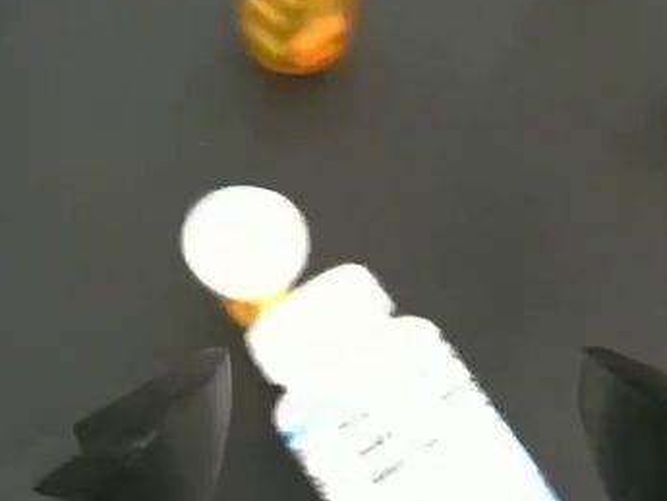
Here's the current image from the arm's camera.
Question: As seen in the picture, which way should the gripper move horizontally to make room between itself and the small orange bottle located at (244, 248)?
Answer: Right

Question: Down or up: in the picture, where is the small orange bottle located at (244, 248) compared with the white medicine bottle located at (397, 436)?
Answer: Up

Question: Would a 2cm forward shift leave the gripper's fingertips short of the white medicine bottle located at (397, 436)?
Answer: Yes

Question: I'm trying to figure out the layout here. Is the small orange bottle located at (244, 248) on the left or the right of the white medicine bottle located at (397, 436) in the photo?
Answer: Left

